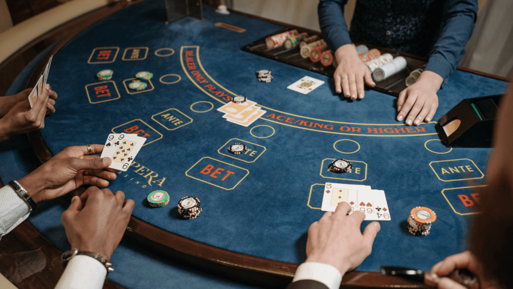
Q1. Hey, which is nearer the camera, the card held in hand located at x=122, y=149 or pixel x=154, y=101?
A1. The card held in hand located at x=122, y=149

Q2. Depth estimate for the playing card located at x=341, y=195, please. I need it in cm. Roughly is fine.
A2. 71 centimeters

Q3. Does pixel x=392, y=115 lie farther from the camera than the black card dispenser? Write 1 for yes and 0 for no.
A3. 1

